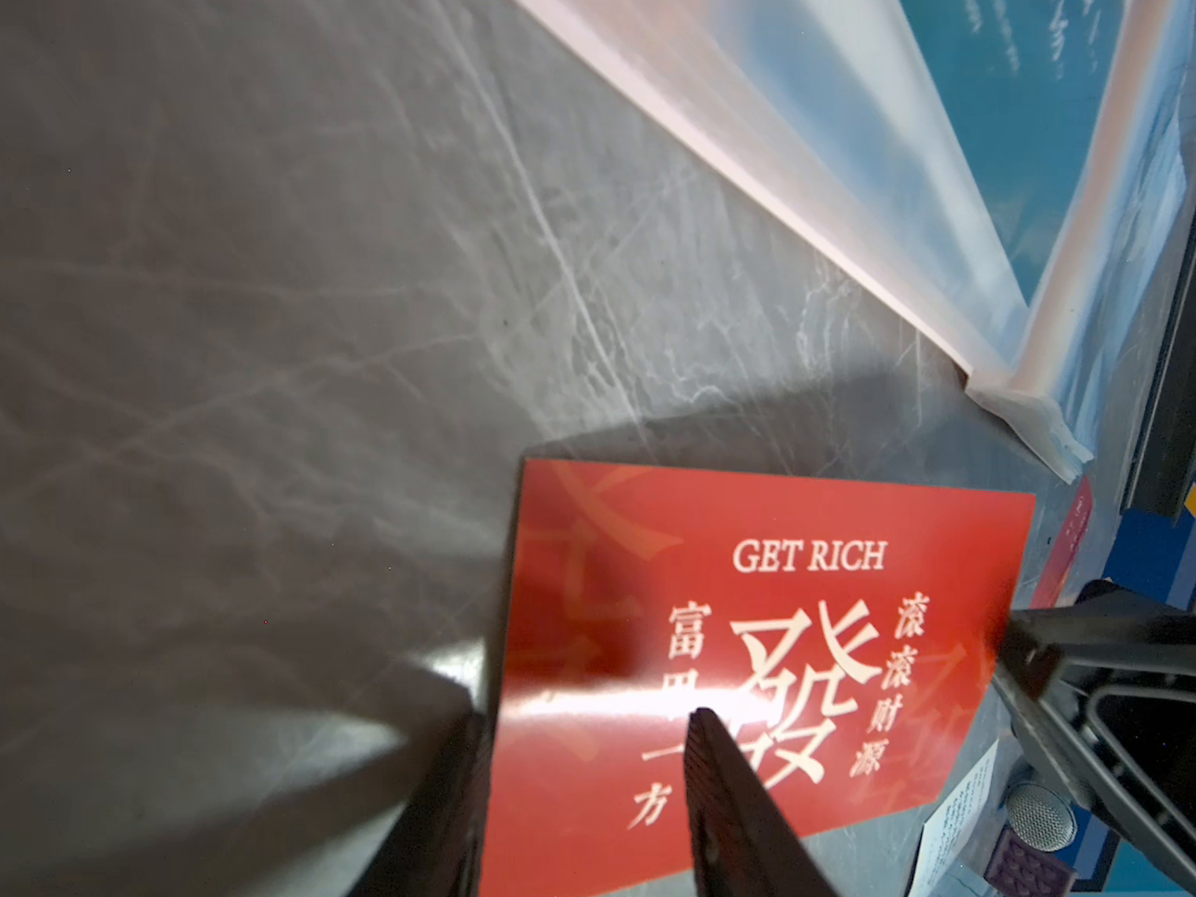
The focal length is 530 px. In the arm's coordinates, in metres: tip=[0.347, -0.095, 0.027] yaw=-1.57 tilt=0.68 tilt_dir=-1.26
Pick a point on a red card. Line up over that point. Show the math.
Red card: at (805, 605)
Going straight down, the gripper lands at: (570, 713)
Offset right in the image ≈ 0.054 m
Offset up in the image ≈ 0.008 m
Image right, in the arm's axes = (cos(yaw), sin(yaw)) = (cos(-1.57), sin(-1.57)) = (0.001, -1.000)
Image up, in the arm's axes = (-sin(yaw), cos(yaw)) = (1.000, 0.001)
Move = offset right * image right + offset up * image up = 0.054 * (0.001, -1.000) + 0.008 * (1.000, 0.001) = (0.008, -0.054) m
Goal = tip + move = (0.347, -0.095) + (0.008, -0.054) = (0.355, -0.149) m
Distance to move = sqrt(0.008^2 + (-0.054)^2) = 0.055 m
Already lined up (within 0.02 m)? 0.055 >= 0.02, so no
